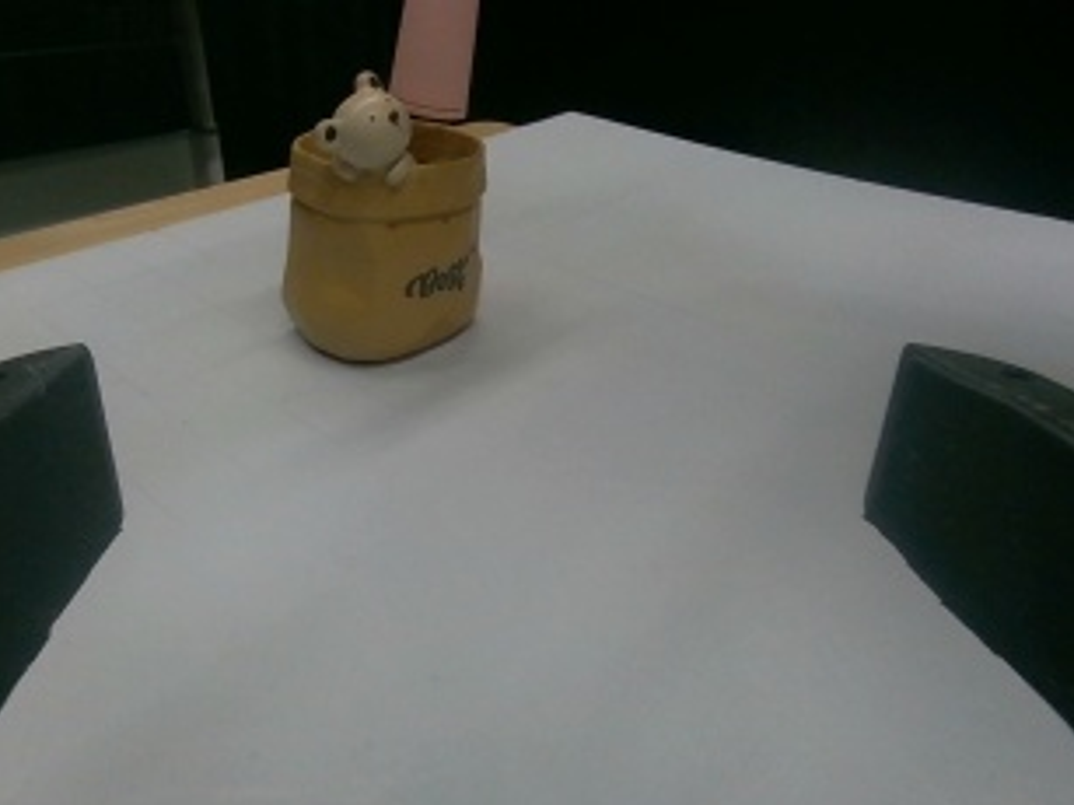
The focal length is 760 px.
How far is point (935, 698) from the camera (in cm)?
18.7
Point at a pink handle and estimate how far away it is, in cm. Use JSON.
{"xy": [428, 47], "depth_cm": 28.9}
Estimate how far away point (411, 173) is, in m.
0.273
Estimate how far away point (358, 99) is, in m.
0.254
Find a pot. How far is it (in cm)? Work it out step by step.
Location: (390, 246)
Endpoints: (379, 363), (390, 94)
Apparent span = sqrt((390 - 379)^2 + (363 - 94)^2) = 269 px
Actual span: about 10.0 cm
Distance from the camera = focal length * actual span / apparent span = 760 * 10.0 / 269 = 28.3 cm
